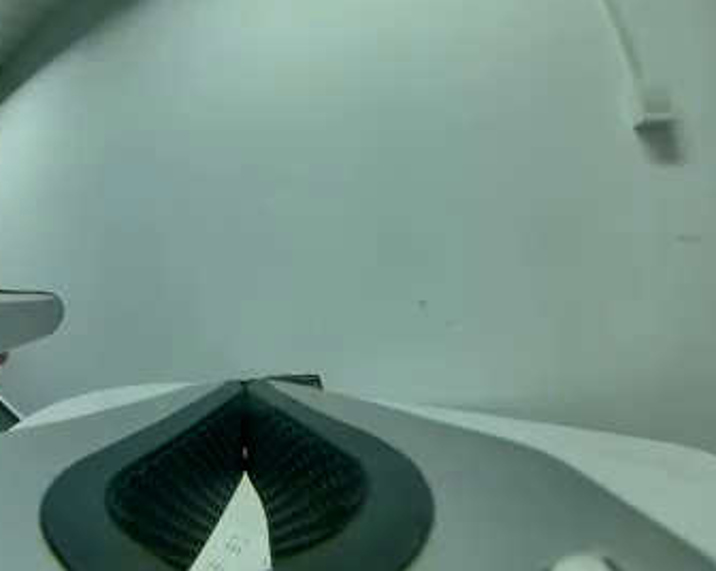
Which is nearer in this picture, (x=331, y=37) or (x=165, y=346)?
(x=331, y=37)

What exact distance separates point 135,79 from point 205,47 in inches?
13.15

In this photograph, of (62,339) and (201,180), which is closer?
(201,180)

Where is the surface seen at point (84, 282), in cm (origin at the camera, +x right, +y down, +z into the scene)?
(-99.6, 2.9, 91.0)

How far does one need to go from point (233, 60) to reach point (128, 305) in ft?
2.77

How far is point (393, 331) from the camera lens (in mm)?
706

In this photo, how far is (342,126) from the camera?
68.2 cm

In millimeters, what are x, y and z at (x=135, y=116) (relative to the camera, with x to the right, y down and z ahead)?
(-725, -570, 801)

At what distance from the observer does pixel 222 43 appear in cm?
71.3

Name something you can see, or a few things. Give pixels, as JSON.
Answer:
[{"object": "strip", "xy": [224, 557]}]

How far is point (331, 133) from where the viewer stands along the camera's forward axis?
689mm

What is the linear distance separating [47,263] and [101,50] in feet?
3.30

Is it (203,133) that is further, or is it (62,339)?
(62,339)

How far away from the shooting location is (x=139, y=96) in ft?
2.59

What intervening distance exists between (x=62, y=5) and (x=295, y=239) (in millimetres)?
2082

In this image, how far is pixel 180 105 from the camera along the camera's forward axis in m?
0.76

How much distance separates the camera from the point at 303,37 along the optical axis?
26.42 inches

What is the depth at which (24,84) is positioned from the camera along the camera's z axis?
0.97m
